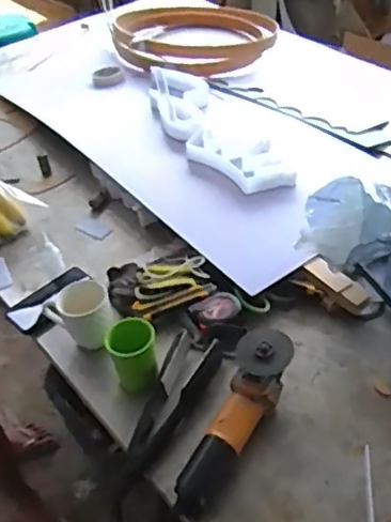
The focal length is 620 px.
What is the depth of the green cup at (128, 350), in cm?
98.9
